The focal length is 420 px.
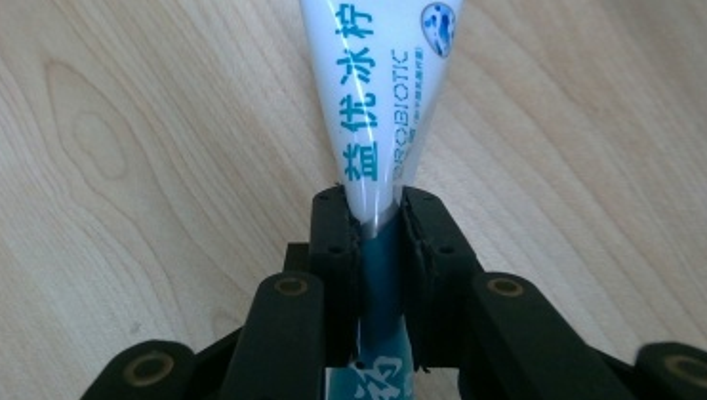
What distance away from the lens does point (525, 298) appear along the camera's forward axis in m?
0.068

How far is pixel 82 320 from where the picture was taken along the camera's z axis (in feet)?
0.417

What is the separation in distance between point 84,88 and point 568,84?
0.153 meters

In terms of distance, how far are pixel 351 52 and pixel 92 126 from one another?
94 mm

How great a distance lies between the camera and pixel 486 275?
0.074m

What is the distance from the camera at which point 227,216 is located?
0.420 feet

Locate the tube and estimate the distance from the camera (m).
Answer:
(382, 90), 0.083 m

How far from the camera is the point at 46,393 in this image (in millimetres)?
127

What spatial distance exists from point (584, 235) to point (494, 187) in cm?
3.2

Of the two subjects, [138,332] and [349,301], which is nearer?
[349,301]

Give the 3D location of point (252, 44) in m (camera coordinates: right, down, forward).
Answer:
(-0.032, -0.049, 0.128)

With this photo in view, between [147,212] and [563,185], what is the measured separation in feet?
0.427

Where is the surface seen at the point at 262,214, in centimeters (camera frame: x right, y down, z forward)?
(-2.9, 0.4, 12.8)

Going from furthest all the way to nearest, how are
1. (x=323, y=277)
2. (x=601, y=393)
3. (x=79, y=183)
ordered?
(x=79, y=183), (x=323, y=277), (x=601, y=393)

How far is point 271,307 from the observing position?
65 millimetres

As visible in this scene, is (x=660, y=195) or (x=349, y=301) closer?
(x=349, y=301)

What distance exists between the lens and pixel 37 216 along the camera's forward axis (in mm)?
127

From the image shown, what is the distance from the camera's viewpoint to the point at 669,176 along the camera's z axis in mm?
132
